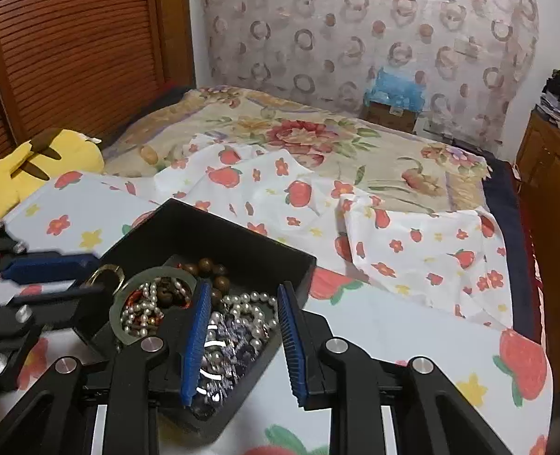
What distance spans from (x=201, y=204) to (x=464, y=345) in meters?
0.548

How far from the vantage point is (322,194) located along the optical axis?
28.76 inches

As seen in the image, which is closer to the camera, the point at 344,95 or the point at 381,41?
the point at 381,41

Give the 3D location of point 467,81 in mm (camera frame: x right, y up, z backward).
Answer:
(1212, 880, -1344)

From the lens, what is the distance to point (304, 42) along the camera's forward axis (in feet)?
5.312

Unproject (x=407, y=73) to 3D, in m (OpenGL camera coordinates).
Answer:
(0.850, 0.963, -1.526)

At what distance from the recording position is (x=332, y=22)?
1.471m

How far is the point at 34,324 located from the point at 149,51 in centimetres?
125.7

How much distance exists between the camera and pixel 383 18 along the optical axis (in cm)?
134.1

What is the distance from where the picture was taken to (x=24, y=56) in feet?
1.538

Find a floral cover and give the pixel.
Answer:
(315, 132)

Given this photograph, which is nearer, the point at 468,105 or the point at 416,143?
the point at 416,143

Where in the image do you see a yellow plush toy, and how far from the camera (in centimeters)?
(30,167), 47.6 centimeters

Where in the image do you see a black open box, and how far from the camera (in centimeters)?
[245, 238], 20.0 centimeters

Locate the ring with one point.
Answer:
(105,276)

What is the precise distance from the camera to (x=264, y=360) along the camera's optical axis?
0.155 meters

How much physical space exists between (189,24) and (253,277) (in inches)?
88.31

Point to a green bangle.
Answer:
(120,326)

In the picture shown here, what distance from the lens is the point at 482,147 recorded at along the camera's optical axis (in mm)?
1518

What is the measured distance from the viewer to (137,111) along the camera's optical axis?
1.027 meters

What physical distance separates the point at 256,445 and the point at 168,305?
12.2cm
